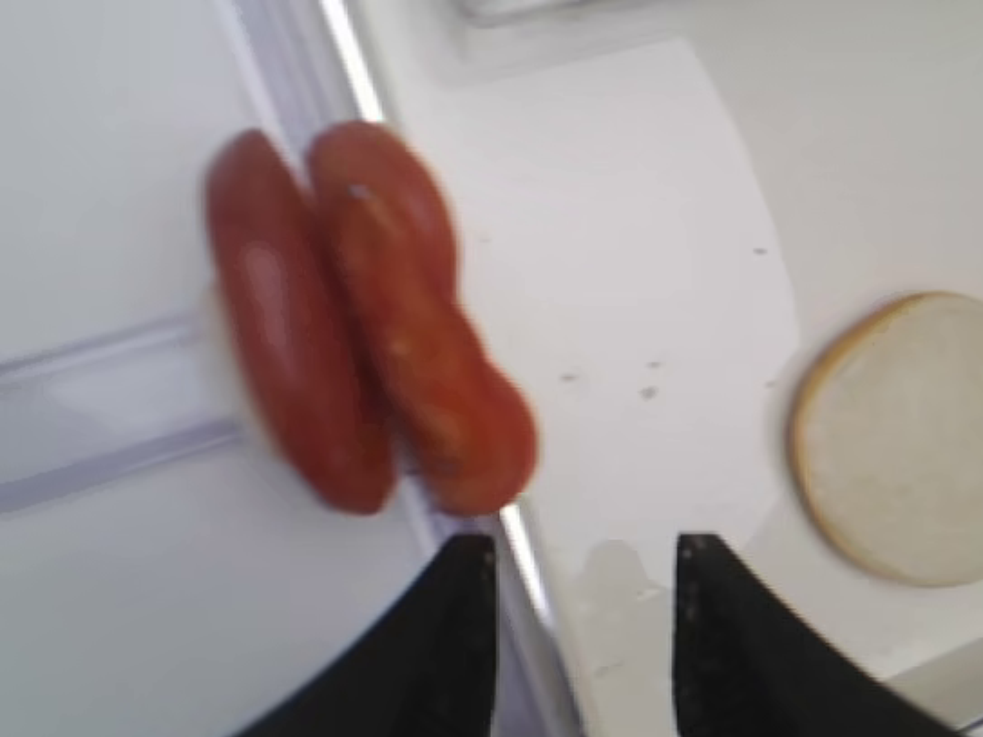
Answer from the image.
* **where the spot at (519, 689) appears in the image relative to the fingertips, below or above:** below
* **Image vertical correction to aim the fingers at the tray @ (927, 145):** up
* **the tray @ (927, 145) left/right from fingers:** 107 mm right
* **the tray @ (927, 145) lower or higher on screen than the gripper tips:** higher
